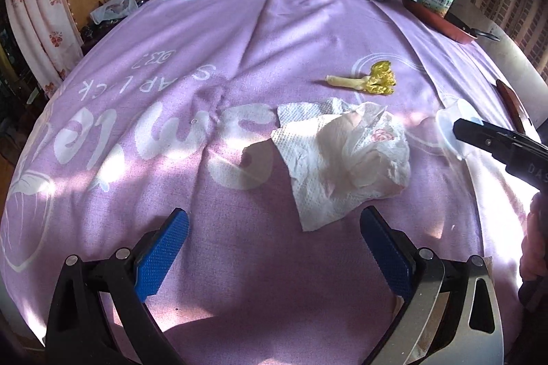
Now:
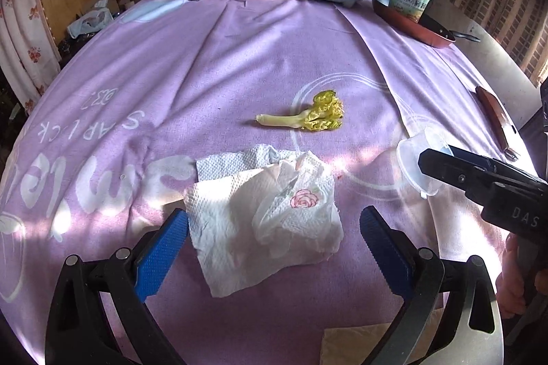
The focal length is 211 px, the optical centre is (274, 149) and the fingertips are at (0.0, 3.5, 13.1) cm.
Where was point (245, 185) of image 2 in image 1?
[329, 125]
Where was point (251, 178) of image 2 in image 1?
[333, 120]
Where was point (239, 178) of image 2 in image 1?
[324, 119]
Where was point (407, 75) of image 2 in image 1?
[438, 62]
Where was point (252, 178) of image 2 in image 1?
[334, 120]
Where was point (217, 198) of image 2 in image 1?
[306, 134]
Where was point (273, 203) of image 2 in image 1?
[363, 134]
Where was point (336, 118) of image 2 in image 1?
[390, 86]
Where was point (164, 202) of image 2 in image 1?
[245, 144]
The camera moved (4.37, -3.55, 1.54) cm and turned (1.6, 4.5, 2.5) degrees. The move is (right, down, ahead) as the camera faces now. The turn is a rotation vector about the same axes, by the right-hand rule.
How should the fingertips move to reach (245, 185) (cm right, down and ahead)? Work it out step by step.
Match in image 1: (329, 125)
Lens distortion: small
With the camera's turn undone = (329, 125) rotated by (-1.6, -4.5, -2.5) degrees = (311, 129)
Shift in x = 311 − 245 = 66 px
Pixels from centre = 311 − 274 = 37 px
Depth = (focal length × move right − pixels from centre × move ahead) ÷ shift = (211 × 4.37 − 37 × 1.54) ÷ 66 = (922.07 − 56.98) ÷ 66 = 865.09 ÷ 66 = 13.1 cm
Right of the camera = (x − centre x) × depth ÷ focal length = (245 − 274) × 13.1 ÷ 211 = -1.8 cm
Down from the camera = (y − centre y) × depth ÷ focal length = (185 − 149) × 13.1 ÷ 211 = 2.2 cm
Offset = (right, down, depth) − fingertips = (-1.8, 2.2, 13.1) − (0.0, 3.5, 13.1) = (-1.8, -1.3, 0.0) cm
Would closing now pinch that exact spot? maybe
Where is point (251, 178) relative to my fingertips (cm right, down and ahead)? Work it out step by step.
Match in image 1: (333, 120)
Lens distortion: small
With the camera's turn undone = (333, 120) rotated by (-1.6, -4.5, -2.5) degrees = (314, 124)
Shift in x = 314 − 251 = 63 px
Pixels from centre = 314 − 274 = 40 px
Depth = (focal length × move right − pixels from centre × move ahead) ÷ shift = (211 × 4.37 − 40 × 1.54) ÷ 63 = (922.07 − 61.6) ÷ 63 = 860.47 ÷ 63 = 13.7 cm
Right of the camera = (x − centre x) × depth ÷ focal length = (251 − 274) × 13.7 ÷ 211 = -1.5 cm
Down from the camera = (y − centre y) × depth ÷ focal length = (178 − 149) × 13.7 ÷ 211 = 1.9 cm
Offset = (right, down, depth) − fingertips = (-1.5, 1.9, 13.7) − (0.0, 3.5, 13.1) = (-1.5, -1.6, 0.6) cm
Would closing now pinch that exact spot? maybe
